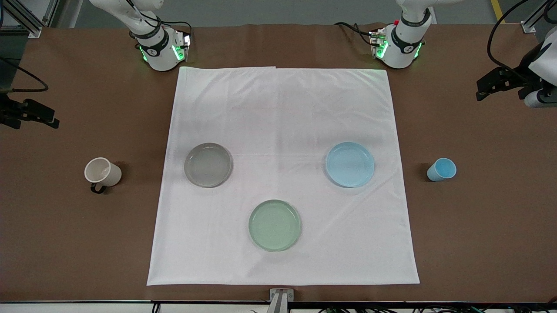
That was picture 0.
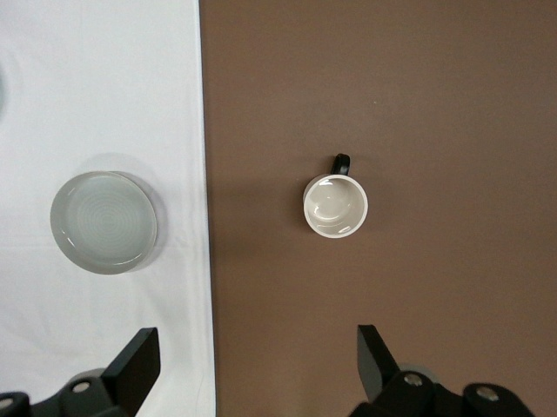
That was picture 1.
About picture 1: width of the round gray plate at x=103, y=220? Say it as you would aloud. Nineteen centimetres.
